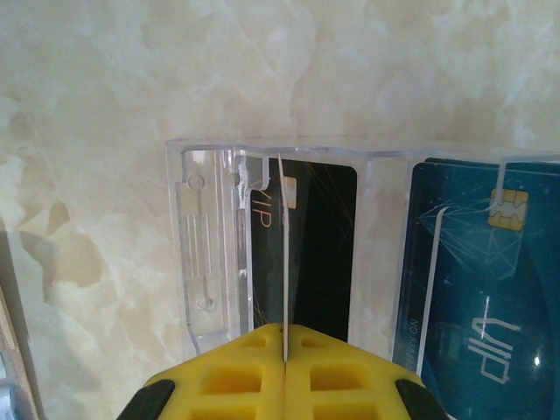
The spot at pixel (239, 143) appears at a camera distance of 15.5 cm.
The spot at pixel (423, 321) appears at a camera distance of 11.6 cm.
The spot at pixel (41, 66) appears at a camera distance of 12.9 cm.
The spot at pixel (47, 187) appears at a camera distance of 13.9 cm.
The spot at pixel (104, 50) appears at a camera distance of 13.3 cm.
